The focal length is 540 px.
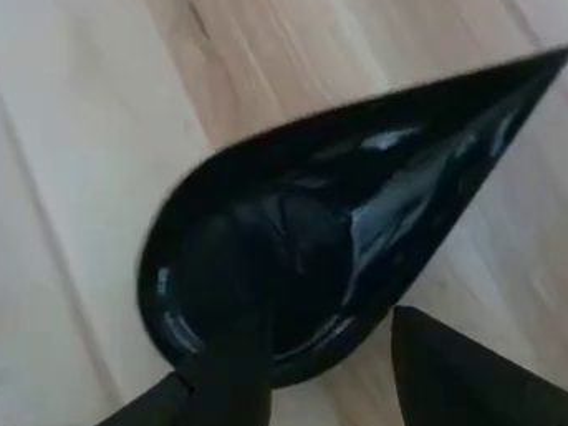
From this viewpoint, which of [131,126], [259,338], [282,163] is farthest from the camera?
[131,126]

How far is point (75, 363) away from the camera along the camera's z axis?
0.12 meters

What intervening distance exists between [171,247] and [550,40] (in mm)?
95

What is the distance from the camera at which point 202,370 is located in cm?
7.4

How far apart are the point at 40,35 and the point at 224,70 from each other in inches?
1.89

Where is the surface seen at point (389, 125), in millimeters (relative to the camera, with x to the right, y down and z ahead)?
(21, -17, 106)

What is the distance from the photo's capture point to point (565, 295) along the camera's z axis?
114mm

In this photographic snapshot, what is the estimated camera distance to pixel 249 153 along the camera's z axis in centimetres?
11.1

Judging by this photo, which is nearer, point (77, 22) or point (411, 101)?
point (411, 101)

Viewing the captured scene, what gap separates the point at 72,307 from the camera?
124 mm

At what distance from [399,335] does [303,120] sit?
0.154 ft

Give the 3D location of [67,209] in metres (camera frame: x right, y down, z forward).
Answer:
(-0.052, -0.001, 0.127)

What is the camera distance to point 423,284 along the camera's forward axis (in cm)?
11.7

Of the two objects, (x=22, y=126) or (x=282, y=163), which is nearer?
(x=282, y=163)

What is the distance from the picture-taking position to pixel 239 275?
4.23 inches

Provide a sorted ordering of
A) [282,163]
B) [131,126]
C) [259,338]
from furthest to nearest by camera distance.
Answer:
[131,126] → [282,163] → [259,338]

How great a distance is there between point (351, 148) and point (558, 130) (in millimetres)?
49

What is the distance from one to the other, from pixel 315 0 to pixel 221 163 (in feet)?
0.15

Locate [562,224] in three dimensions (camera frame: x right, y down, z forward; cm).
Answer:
(6.0, 0.3, 11.6)

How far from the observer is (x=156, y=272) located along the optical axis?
0.11 meters

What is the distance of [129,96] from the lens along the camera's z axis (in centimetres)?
12.9

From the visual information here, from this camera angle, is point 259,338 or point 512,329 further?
point 512,329

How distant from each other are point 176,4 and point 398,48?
0.178ft
